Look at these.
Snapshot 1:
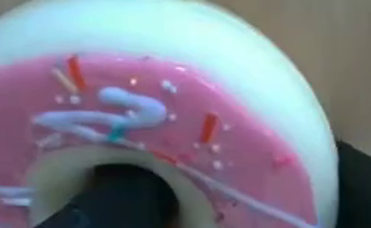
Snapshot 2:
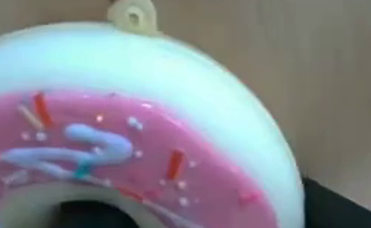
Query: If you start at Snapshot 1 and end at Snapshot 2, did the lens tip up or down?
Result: up
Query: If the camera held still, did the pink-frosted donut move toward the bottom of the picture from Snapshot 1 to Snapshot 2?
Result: yes
